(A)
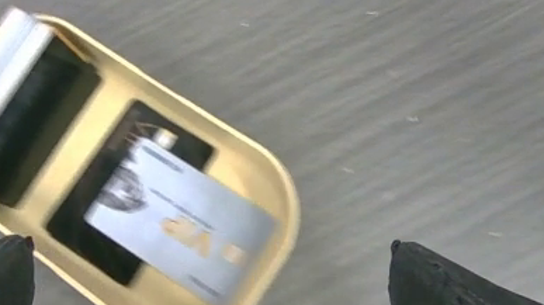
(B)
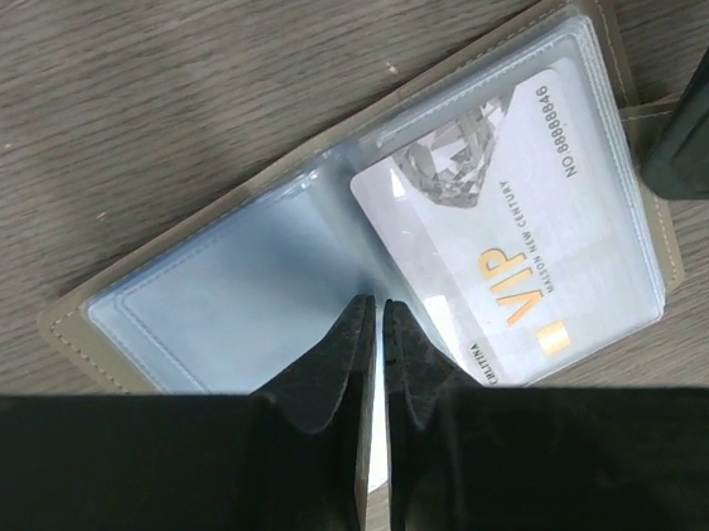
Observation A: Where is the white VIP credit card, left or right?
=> left
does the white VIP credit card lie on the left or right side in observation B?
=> right
